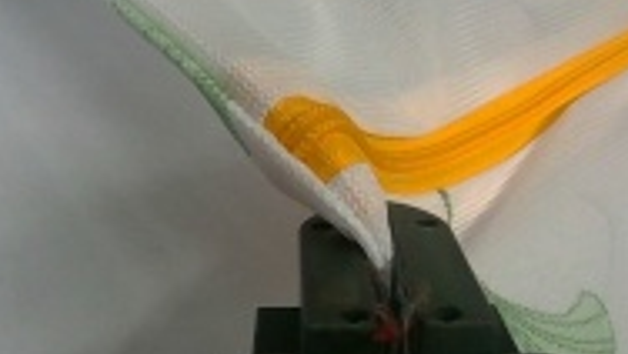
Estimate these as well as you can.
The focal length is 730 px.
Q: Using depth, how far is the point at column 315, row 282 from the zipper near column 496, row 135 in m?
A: 0.105 m.
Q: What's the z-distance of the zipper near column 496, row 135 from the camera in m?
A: 0.179 m.
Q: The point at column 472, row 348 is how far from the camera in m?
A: 0.077 m.
